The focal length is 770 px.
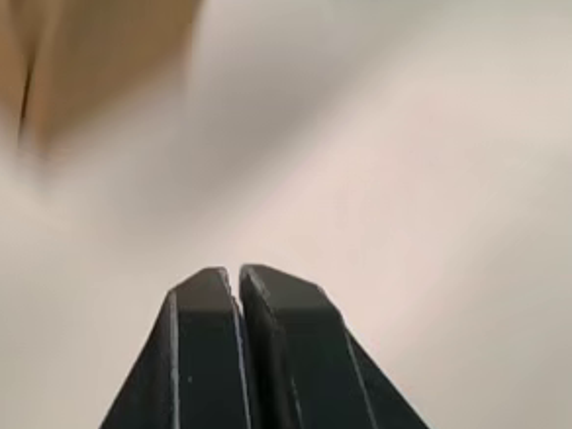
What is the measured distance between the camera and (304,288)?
0.271ft

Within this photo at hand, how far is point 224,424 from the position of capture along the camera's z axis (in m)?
0.065

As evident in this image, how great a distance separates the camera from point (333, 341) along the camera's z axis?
0.244 feet

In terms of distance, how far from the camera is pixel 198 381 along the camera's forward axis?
0.069m

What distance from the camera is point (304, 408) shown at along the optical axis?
0.220 ft

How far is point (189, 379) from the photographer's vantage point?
0.069 metres
